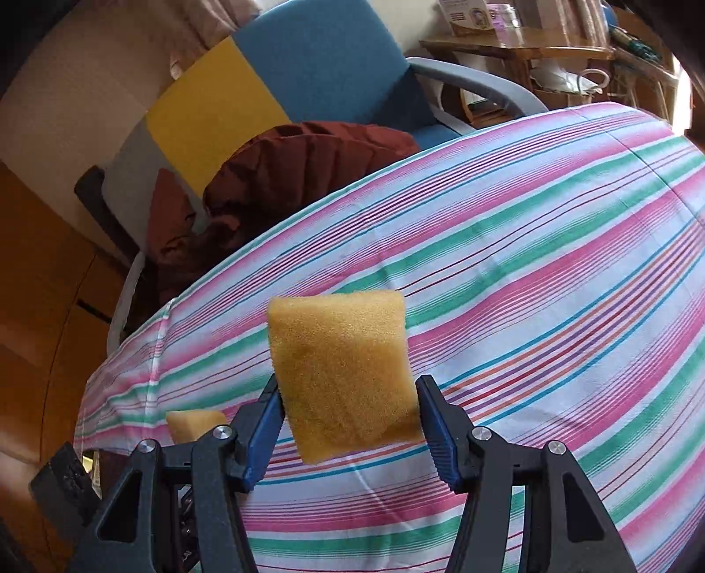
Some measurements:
How far off is the spot at (179, 197) from whoever took this picture?
=> ~660 mm
Which of the spot at (560, 396) or the spot at (409, 80) is the shorter distance from the camera?
=> The spot at (560, 396)
Judge whether the spot at (445, 357) lies more than 290 mm away from the camera.
=> No
Which is farther from the spot the photo was taken from, the spot at (554, 385) or the spot at (526, 124)?
=> The spot at (526, 124)
Determine the distance from the spot at (554, 385) to the spot at (316, 537).
=> ~173 mm
What's the straight distance from the spot at (179, 197) over to the spot at (445, 357)?
=> ~854 mm
Q: distance between the spot at (526, 124) and the spot at (409, 80)?
=> ~518 mm
What's the camera depth reading for the spot at (316, 537)?
=> ~128 mm
